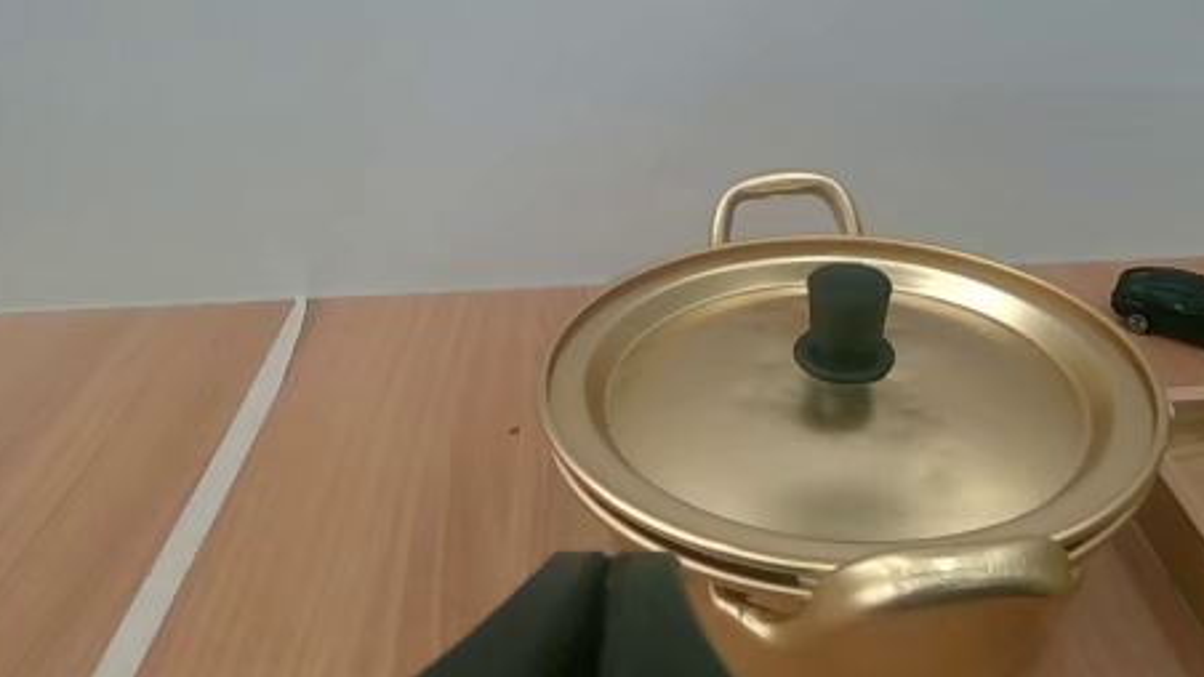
Q: Pick the small black toy car as your reference: is the black knob to the left or to the right in the frame?
A: left
Q: Quick one: in the image, is the pot located at x=893, y=665 down or up from the black knob?
A: down
Q: Which way along the image's horizontal axis does the pot located at x=893, y=665 need to go to meet the small black toy car? Reply with left or right.
A: right
Q: Moving the small black toy car toward the lid: is that a move to the left or to the right in this view?
A: left
